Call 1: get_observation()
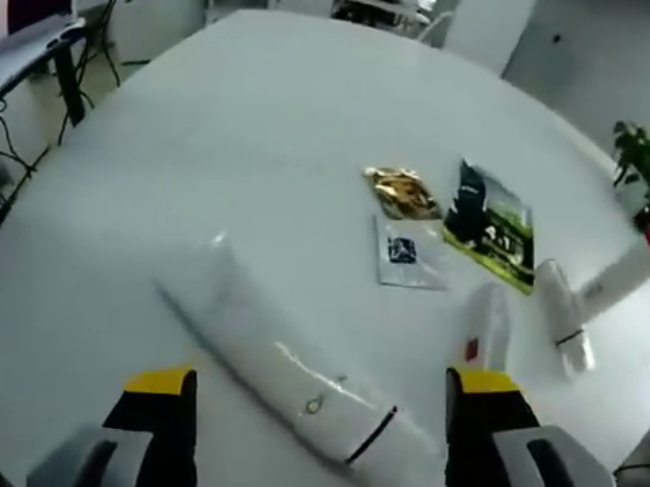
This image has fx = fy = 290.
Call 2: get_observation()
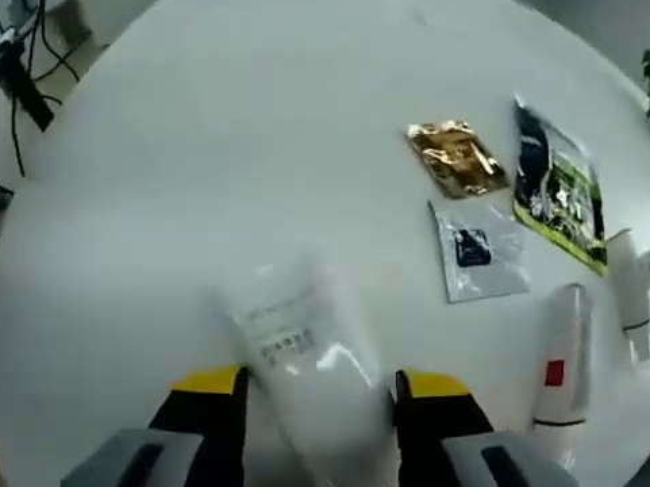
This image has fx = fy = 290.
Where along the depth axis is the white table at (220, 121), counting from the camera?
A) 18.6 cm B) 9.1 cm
A)
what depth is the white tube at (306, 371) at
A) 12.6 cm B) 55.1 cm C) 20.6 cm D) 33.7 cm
A)
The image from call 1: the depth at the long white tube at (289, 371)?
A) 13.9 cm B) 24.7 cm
A)
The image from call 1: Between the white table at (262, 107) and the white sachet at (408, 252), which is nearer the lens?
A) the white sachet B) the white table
A)
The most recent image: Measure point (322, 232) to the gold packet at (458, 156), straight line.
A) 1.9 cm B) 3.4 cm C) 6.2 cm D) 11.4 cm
D)
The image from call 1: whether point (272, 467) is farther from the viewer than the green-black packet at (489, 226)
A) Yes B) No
B)
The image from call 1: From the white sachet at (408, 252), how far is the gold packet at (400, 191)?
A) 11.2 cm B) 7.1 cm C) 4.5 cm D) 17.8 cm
B)
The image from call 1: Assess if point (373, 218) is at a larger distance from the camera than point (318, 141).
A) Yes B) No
B)
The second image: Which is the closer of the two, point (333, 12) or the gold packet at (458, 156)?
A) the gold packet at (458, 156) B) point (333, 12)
A)
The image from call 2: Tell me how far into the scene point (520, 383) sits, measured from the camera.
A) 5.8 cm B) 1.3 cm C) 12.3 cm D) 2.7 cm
C)
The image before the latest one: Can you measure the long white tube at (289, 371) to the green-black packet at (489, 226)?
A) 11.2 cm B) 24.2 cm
B)
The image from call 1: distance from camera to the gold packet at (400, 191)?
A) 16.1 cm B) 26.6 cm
B)
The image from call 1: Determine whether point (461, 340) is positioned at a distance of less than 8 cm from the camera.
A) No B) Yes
A)
